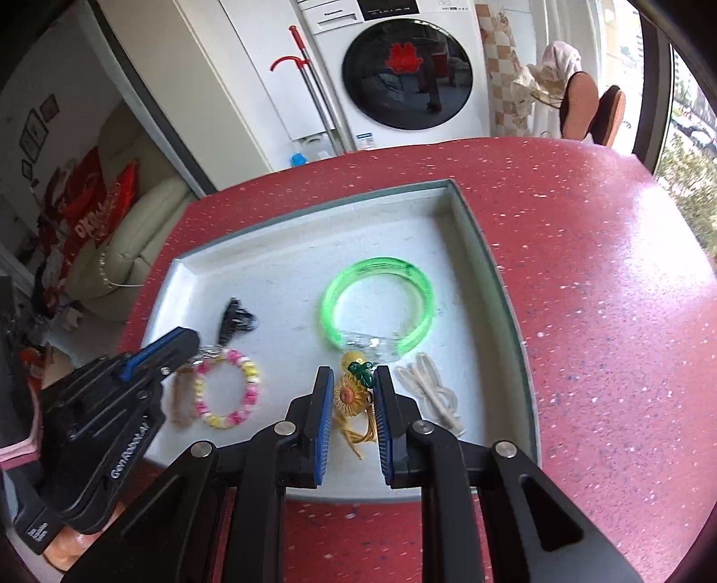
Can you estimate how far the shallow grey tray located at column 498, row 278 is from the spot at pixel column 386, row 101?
1060 mm

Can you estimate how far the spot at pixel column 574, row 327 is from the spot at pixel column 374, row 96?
1082 mm

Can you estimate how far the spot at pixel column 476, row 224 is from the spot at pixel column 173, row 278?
291 mm

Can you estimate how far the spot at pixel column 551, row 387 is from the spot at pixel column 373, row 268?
149 mm

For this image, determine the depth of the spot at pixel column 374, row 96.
838 mm

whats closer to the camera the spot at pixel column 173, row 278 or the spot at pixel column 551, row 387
the spot at pixel column 551, row 387

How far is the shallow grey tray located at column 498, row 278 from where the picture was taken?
140 mm

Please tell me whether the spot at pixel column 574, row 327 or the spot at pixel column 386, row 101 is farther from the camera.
the spot at pixel column 386, row 101

